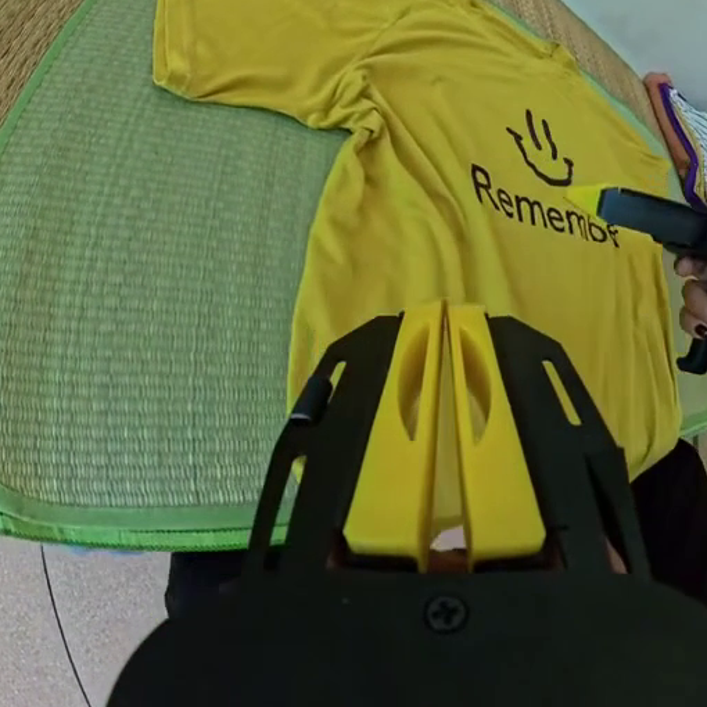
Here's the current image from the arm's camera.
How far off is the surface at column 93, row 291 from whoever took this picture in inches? 11.6 in.
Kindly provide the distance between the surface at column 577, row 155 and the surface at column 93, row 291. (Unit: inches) 32.7 in.
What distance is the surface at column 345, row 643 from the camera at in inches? 1.9 in.
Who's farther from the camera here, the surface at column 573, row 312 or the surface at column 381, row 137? The surface at column 573, row 312.
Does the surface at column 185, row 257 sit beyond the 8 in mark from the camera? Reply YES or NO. YES.
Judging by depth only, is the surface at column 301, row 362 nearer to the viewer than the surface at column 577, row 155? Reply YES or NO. YES.
